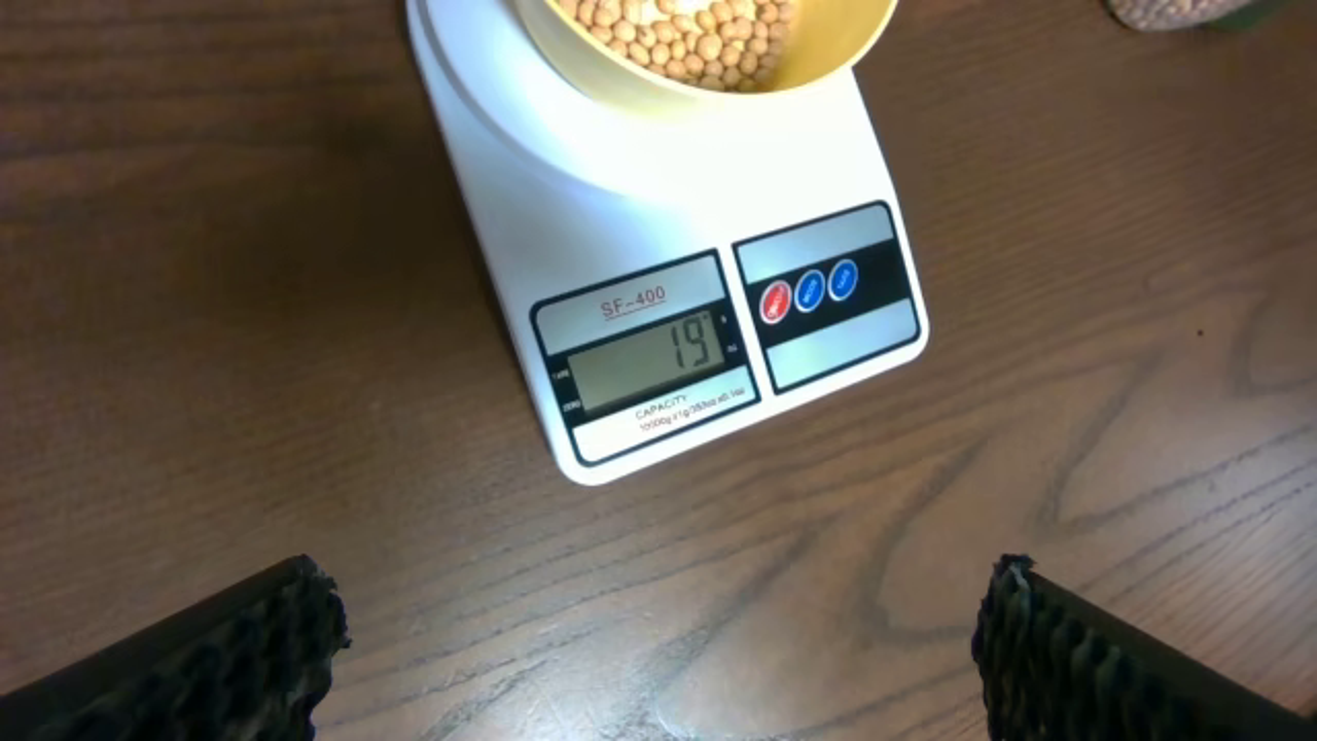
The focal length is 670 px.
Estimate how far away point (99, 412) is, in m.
0.191
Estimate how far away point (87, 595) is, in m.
0.186
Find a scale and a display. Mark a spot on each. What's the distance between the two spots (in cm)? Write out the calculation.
Scale: pixel (696, 245), depth ≈ 22.6 cm
Display: pixel (665, 353), depth ≈ 22.3 cm
Gap across the image ≈ 3.8 cm
Depth gap = 22.6 - 22.3 = 0.3 cm
Straight-line distance = √(gap across the image² + depth gap²) = √(3.8² + 0.3²) = 3.8 cm
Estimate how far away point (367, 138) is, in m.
0.220
